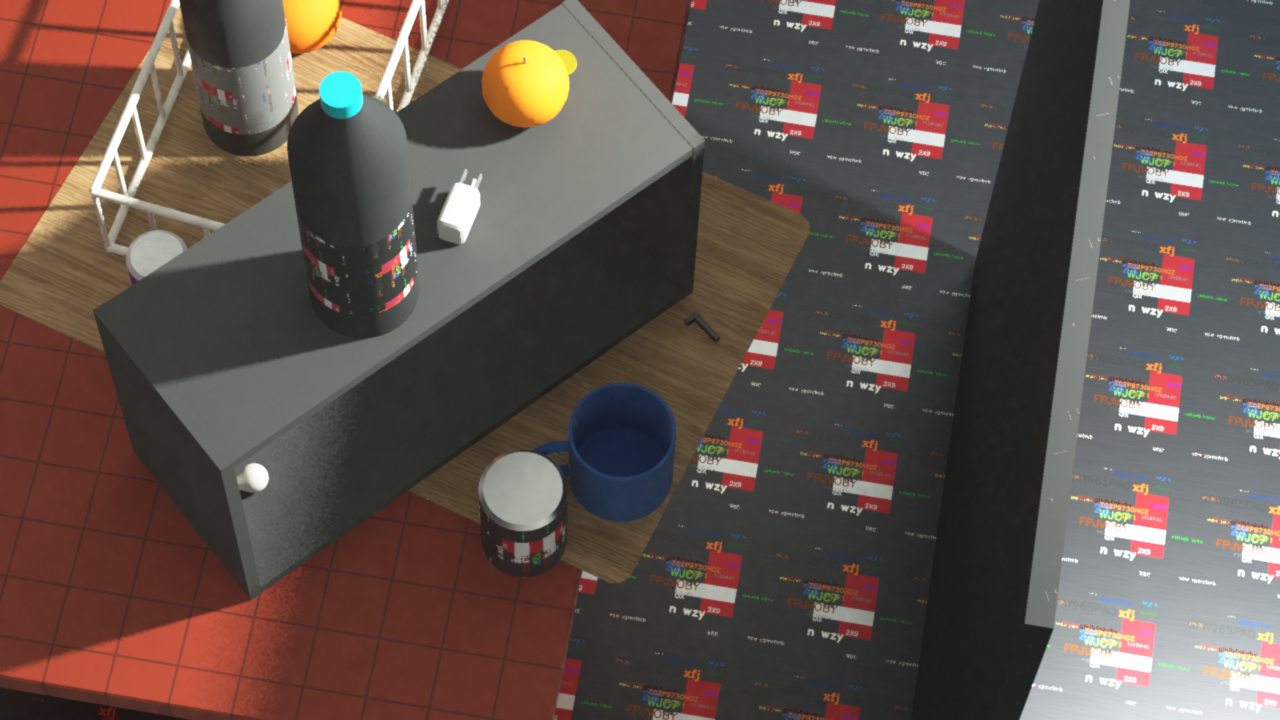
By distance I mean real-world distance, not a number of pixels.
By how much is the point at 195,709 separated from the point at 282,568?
14.1 cm

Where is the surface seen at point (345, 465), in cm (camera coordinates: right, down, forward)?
(-25.5, 9.1, 280.6)

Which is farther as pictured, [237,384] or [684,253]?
[684,253]

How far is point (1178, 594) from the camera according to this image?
374.5 centimetres

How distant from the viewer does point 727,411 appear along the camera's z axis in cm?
383.5

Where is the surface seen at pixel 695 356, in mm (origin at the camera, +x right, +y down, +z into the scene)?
(49, -3, 2872)

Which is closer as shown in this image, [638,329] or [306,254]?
[306,254]

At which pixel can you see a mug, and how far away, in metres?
(619, 451), 2.825 metres

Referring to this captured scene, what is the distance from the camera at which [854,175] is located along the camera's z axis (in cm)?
397.8

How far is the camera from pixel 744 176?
397.4 cm

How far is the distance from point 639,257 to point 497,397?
187 mm

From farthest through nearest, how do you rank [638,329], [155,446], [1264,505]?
1. [1264,505]
2. [638,329]
3. [155,446]

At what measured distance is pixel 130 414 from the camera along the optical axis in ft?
8.92

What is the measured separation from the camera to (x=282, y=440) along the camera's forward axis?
2815 millimetres

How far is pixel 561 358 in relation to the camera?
9.367 feet

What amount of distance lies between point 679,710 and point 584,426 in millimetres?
939

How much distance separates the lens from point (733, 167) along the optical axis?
3.98 meters

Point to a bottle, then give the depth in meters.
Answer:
[354,209], 2.379 meters

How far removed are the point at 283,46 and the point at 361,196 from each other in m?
0.51
